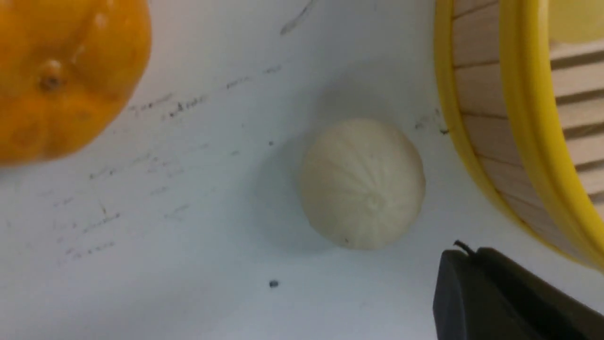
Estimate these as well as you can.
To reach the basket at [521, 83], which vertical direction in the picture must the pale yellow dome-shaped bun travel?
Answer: up
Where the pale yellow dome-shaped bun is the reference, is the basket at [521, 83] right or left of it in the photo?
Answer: right
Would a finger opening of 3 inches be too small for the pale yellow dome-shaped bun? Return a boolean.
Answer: False
